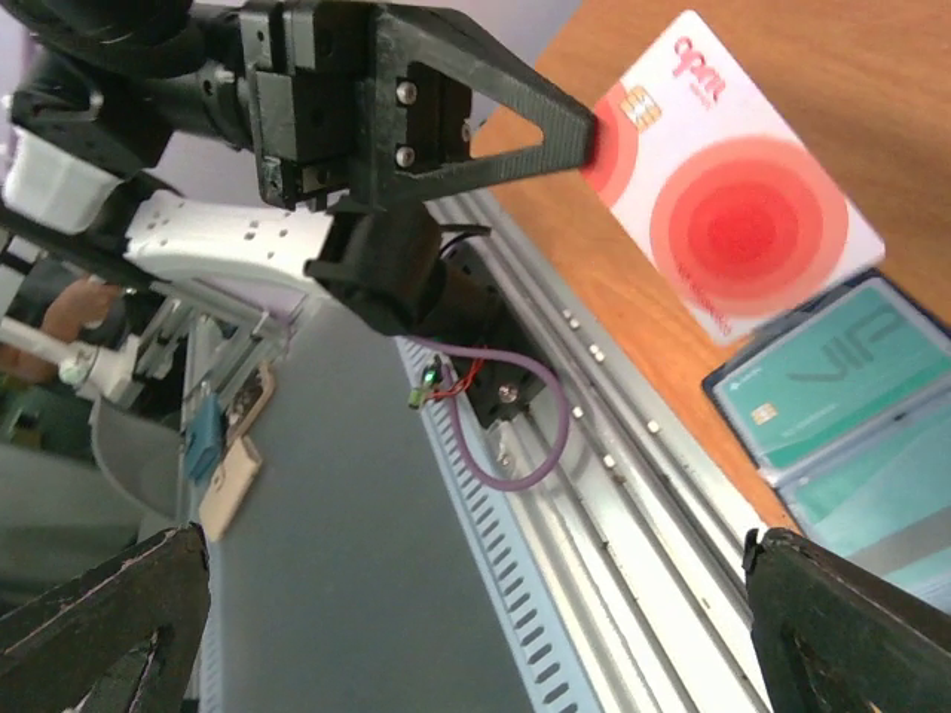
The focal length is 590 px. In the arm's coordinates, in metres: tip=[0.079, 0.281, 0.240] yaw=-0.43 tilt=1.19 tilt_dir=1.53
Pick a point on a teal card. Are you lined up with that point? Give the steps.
Teal card: pixel (867, 352)
Where the gripper would land if it went straight down: (863, 665)
Offset right in the image ≈ 0.046 m
Offset up in the image ≈ 0.125 m
Image right, in the arm's axes = (cos(yaw), sin(yaw)) = (cos(-0.43), sin(-0.43)) = (0.909, -0.417)
Image up, in the arm's axes = (-sin(yaw), cos(yaw)) = (0.417, 0.909)
Move = offset right × image right + offset up × image up = 0.046 × (0.909, -0.417) + 0.125 × (0.417, 0.909) = (0.094, 0.094) m
Target = tip + move = (0.079, 0.281) + (0.094, 0.094) = (0.173, 0.375) m
Length of the move = √(0.094² + 0.094²) = 0.133 m
Lined up (within 0.02 m)? 0.133 ≥ 0.02, so no
